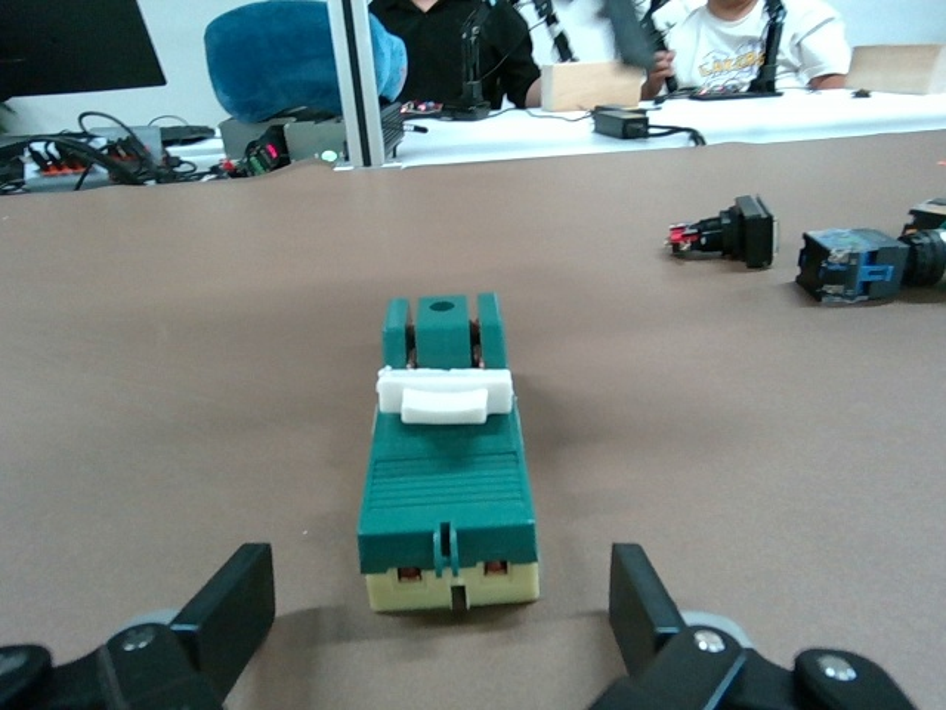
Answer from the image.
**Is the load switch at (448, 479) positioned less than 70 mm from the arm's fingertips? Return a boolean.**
True

